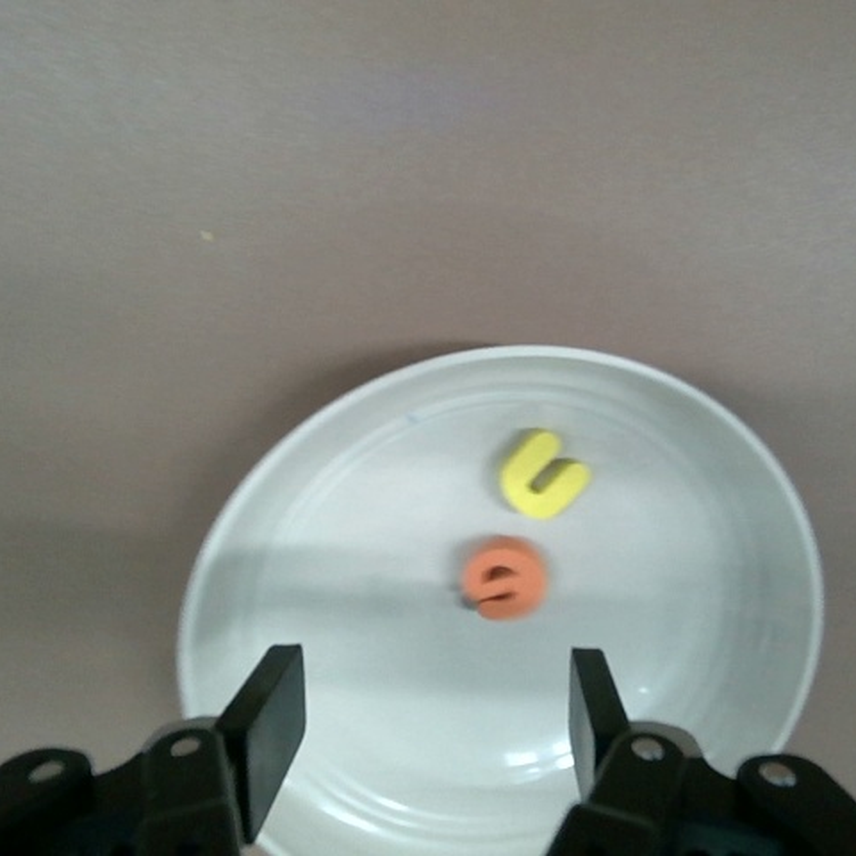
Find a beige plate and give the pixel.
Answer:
(x=694, y=537)
